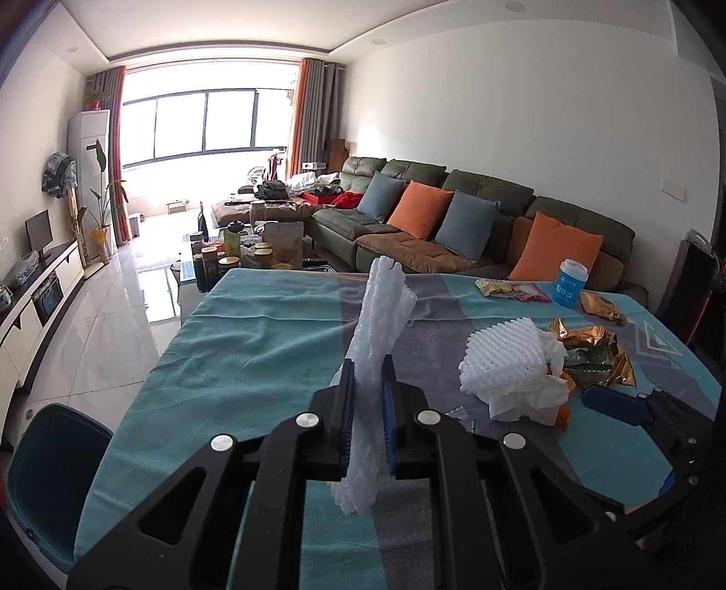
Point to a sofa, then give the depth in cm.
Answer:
(416, 251), 153.5 cm

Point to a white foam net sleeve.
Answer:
(379, 327)

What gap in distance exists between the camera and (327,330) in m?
0.297

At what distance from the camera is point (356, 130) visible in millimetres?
3144

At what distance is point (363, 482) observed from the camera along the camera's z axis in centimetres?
9.9

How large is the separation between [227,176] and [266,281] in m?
4.874

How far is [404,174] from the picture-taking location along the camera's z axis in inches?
88.79

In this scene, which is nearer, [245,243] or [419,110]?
[245,243]

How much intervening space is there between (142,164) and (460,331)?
5283 mm

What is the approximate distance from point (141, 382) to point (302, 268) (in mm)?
988

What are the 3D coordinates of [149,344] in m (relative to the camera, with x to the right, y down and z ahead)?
(-1.212, 0.285, 1.203)

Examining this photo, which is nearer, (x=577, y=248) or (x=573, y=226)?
(x=577, y=248)

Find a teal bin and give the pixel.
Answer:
(50,468)

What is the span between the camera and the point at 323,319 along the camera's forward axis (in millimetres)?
315

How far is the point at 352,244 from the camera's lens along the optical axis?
6.115 ft

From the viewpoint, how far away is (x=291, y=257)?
111.8cm

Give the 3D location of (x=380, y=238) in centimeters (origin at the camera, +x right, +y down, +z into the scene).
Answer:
(9.6, -34.9, 173.4)

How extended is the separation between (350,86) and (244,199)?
7.100 feet

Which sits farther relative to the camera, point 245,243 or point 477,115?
point 477,115

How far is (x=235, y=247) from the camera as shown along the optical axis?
1063mm
